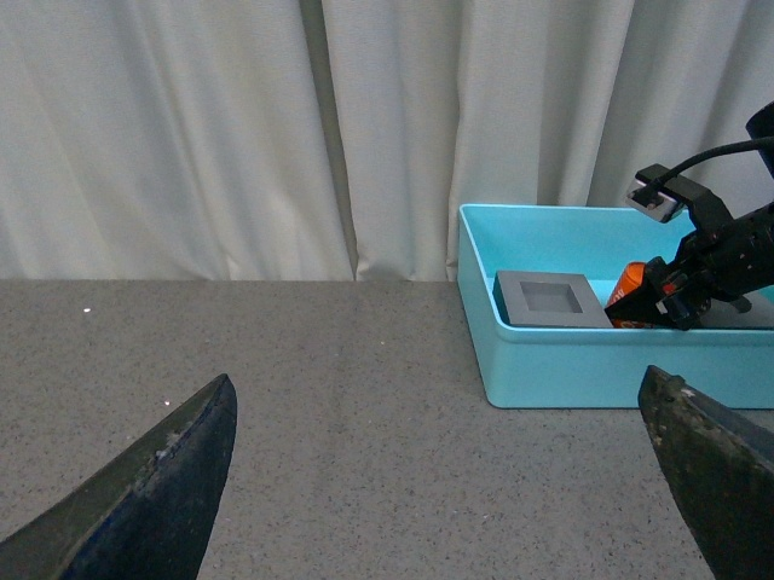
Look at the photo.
Relative to the end effector, the blue box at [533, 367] falls on the right.
Measured along the approach axis, the fingertips are short of the blue box by 25 cm.
